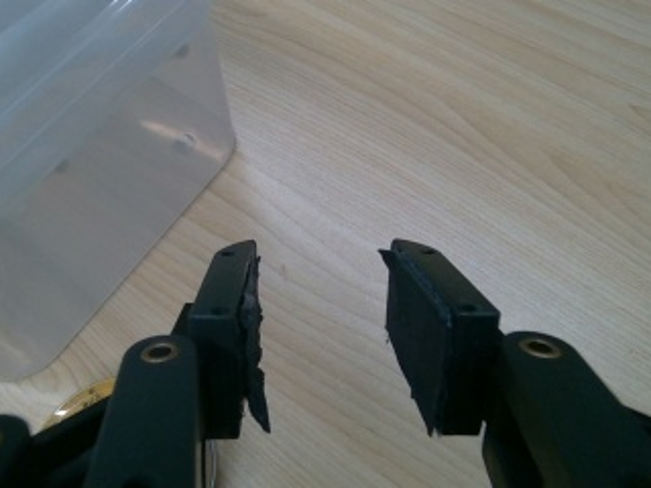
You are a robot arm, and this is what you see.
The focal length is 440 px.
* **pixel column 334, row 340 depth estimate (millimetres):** 199
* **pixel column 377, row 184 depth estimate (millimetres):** 232
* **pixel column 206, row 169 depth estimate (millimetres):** 218
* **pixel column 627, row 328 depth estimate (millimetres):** 207
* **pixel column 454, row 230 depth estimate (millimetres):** 223
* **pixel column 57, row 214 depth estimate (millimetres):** 143
